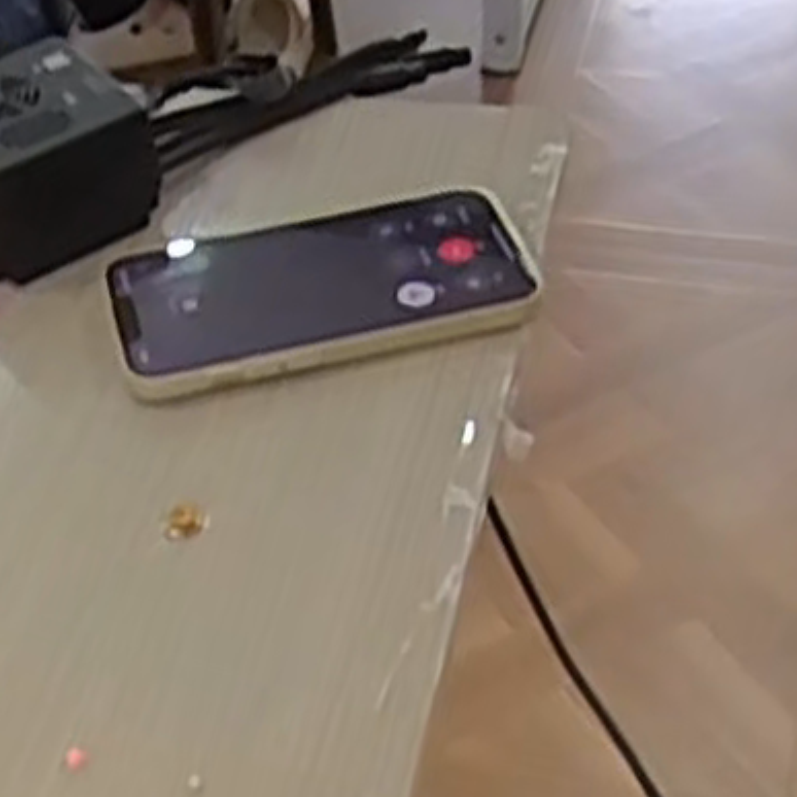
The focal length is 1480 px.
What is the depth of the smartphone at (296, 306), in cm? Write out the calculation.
Edge pixels: (115, 333), (522, 244)
Physical span across the view ≈ 14.5 cm
Span in pixels = √((522 − 115)² + (333 − 244)²) = 417 px
Distance from the camera = focal length × physical span / span in pixels = 1480 × 14.5 / 417 = 51.5 cm
